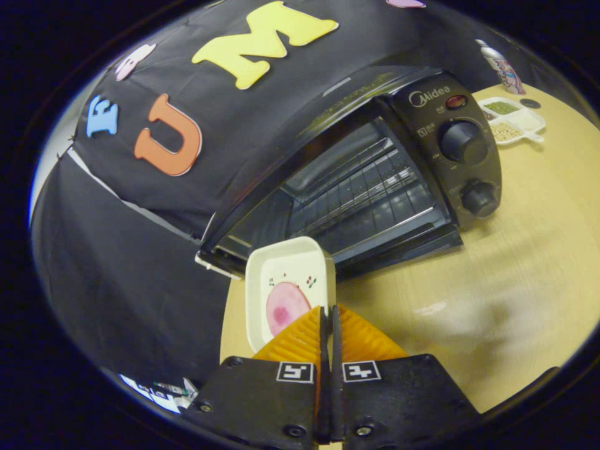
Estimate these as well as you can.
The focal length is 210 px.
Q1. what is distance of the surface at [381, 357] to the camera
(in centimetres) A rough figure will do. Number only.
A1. 7

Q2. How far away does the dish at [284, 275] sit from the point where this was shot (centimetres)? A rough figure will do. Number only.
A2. 21

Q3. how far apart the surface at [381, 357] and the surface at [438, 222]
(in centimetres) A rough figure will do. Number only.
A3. 17

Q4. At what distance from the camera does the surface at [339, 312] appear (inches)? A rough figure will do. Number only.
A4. 5

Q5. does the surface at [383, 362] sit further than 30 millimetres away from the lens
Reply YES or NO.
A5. YES

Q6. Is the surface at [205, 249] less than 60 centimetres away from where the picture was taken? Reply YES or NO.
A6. YES

